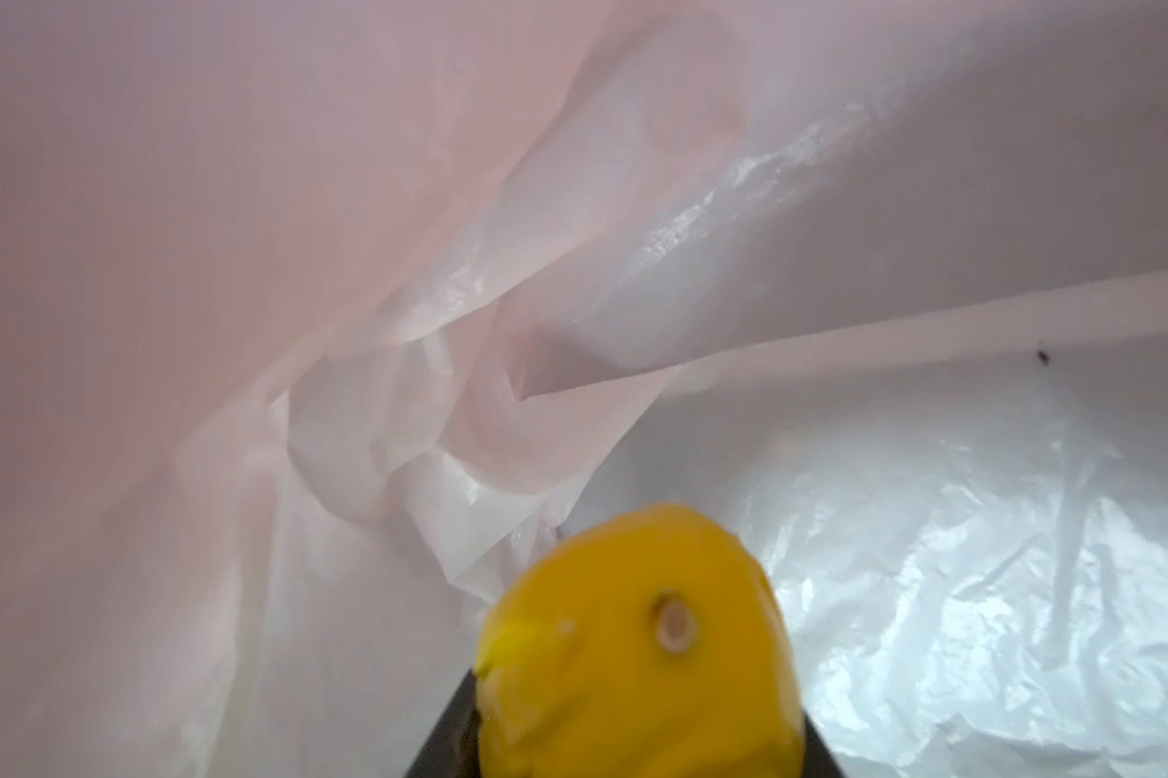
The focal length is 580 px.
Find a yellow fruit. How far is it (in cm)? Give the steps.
Location: (638, 700)
Edges: (479, 708), (797, 693)
Size in pixels = sqrt((797 - 479)**2 + (708 - 693)**2) = 318 px
True size ~ 3.9 cm
Depth = focal length * true size / size in pixels = 580 * 3.9 / 318 = 7.1 cm
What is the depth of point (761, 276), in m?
0.191
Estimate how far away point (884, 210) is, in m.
0.168
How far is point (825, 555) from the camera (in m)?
0.183
